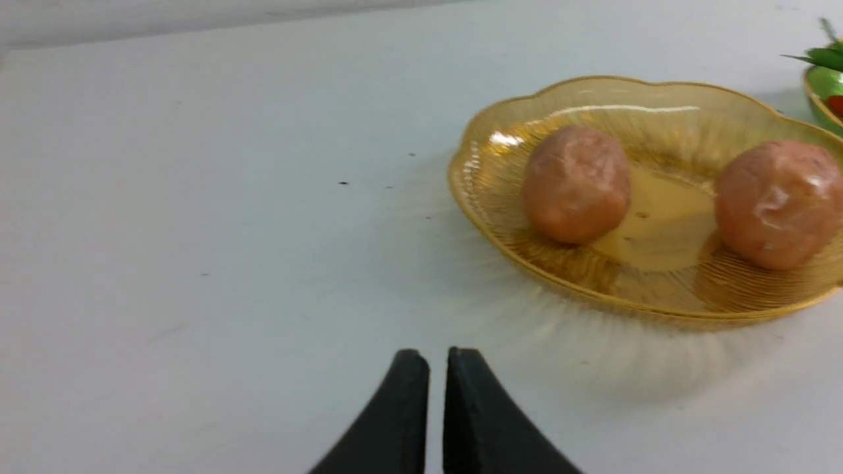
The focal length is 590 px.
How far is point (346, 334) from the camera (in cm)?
33.2
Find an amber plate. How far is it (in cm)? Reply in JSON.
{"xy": [500, 112], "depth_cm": 44.0}
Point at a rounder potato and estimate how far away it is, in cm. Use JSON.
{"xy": [577, 184], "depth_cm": 33.4}
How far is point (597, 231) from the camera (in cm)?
35.0
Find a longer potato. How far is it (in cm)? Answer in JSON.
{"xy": [777, 203], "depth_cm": 31.5}
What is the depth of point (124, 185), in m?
0.454
